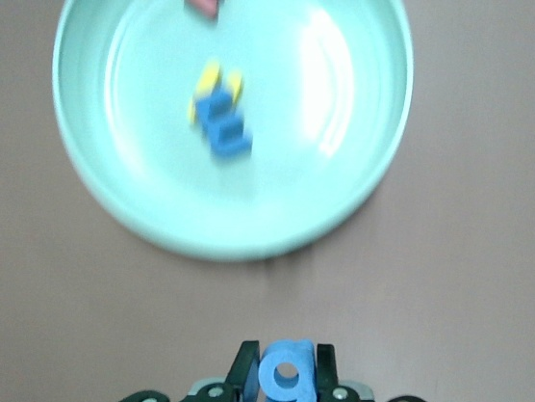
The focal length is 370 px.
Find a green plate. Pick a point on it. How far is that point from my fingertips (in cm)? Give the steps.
Where the fingertips would meet: at (287, 376), depth ≈ 16.4 cm
Green plate: at (325, 65), depth ≈ 22.6 cm
Ahead = object depth - fingertip depth = 22.6 - 16.4 = 6.2 cm
Right of the fingertips ≈ 1.9 cm
Down from the fingertips ≈ -16.6 cm
Straight-line distance = √(ahead² + right² + down²) = √(6.2² + 1.9² + (-16.6)²) = 17.8 cm
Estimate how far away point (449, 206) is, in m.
0.23
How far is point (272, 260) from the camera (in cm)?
23.2
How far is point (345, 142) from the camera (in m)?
0.22
